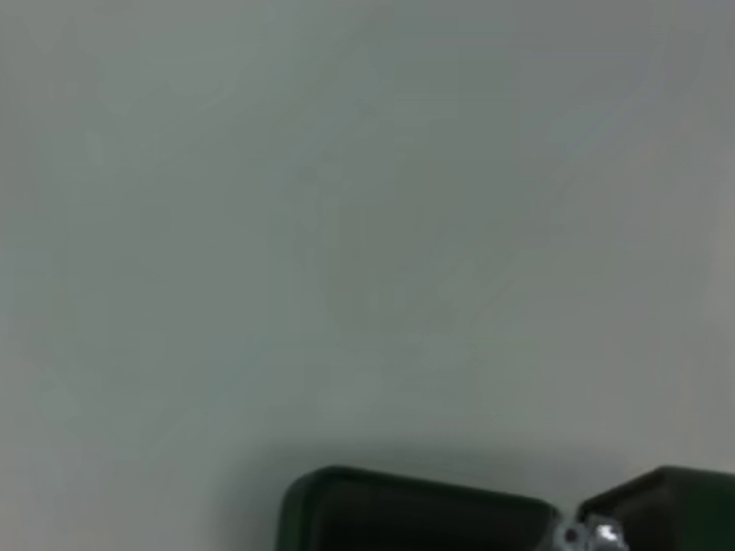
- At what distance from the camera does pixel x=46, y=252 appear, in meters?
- Roughly 0.262 m
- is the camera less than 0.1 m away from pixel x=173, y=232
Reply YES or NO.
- NO
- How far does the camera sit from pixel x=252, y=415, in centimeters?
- Roughly 27.2 cm
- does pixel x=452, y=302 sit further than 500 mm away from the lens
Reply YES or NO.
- NO
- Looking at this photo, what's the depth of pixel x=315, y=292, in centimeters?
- Roughly 28.6 cm
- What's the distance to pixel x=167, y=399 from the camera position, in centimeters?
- Roughly 26.4 cm
